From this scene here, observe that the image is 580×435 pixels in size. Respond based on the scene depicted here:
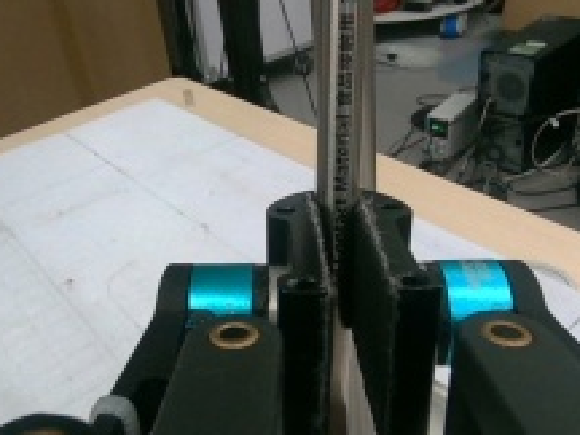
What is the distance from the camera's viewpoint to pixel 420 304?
7.8cm

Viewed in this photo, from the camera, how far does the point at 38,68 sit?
194.1 cm

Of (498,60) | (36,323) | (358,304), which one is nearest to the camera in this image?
(358,304)

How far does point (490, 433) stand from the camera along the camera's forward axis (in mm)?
60

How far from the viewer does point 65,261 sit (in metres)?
0.479

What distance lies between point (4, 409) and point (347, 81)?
1.125ft

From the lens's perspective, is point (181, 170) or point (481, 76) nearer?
point (181, 170)

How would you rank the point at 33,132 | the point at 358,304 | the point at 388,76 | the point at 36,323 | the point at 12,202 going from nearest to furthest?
1. the point at 358,304
2. the point at 36,323
3. the point at 12,202
4. the point at 33,132
5. the point at 388,76

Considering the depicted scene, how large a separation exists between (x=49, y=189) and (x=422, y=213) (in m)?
0.372

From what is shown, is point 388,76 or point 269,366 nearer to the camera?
point 269,366

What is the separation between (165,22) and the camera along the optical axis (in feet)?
7.213

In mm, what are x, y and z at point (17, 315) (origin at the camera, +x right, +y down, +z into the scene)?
(-202, 73, 426)

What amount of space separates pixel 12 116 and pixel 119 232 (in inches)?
66.23

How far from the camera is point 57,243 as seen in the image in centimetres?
50.5

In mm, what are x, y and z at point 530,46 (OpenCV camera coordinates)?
(673, -479, 1654)

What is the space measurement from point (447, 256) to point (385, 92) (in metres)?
2.105

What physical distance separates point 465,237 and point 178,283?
1.367ft

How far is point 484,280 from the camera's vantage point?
0.084 m

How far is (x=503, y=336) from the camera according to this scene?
70 mm

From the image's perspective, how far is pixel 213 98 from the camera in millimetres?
803

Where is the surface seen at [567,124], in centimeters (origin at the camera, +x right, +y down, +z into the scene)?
(81.2, -27.1, 172.7)

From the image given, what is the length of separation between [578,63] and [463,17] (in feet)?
4.807
